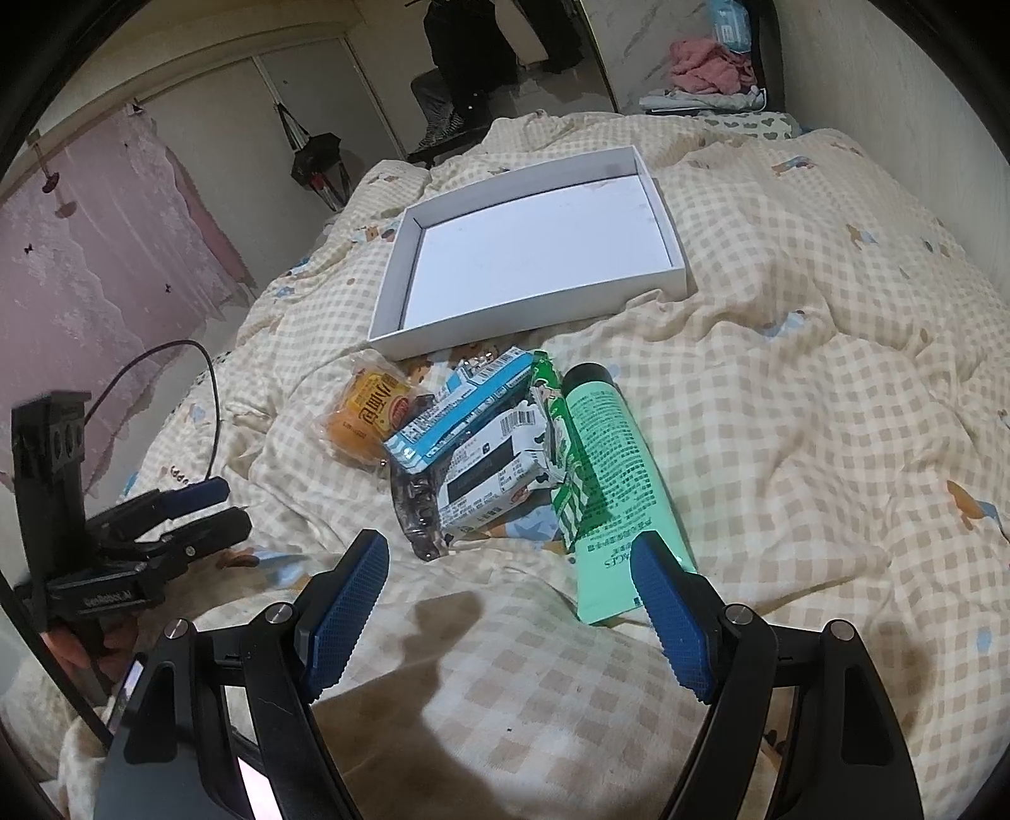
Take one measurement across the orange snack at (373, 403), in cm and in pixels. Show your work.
Physical size ≈ 5.8 cm
Edge pixels: (348, 454), (389, 373)
Apparent size = √((389 - 348)² + (454 - 373)²) = 91 px
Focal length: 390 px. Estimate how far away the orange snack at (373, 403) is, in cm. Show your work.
Distance from the camera = focal length · physical size / apparent size = 390 · 5.8 / 91 = 24.9 cm
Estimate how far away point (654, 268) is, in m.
0.263
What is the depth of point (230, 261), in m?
1.000
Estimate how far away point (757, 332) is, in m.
0.200
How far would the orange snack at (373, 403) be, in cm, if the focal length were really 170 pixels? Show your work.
Distance from the camera = focal length · physical size / apparent size = 170 · 5.8 / 91 = 10.8 cm
